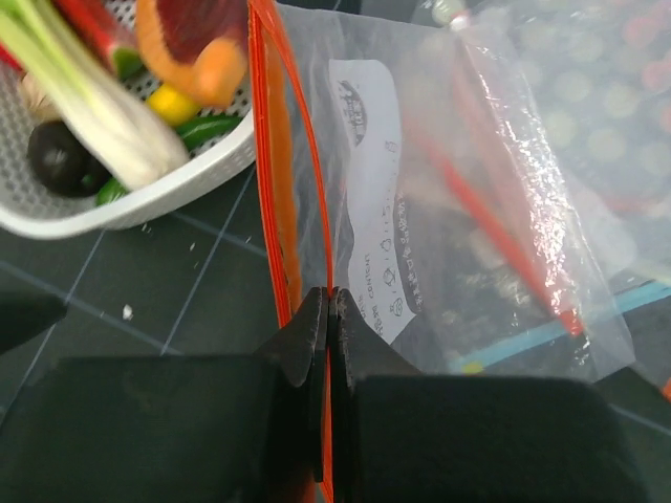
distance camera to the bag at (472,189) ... 33.4 centimetres.
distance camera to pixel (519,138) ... 33.9 centimetres.
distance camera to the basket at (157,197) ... 27.7 centimetres.
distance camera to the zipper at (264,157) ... 14.1 centimetres.
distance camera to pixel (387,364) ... 8.2 centimetres.
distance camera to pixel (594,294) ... 31.0 centimetres.
